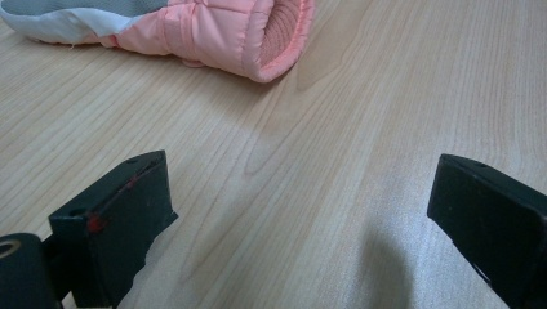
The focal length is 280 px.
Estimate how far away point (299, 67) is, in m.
0.166
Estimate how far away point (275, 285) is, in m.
0.103
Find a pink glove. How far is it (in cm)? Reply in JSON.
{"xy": [241, 36], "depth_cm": 12.9}
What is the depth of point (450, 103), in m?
0.148
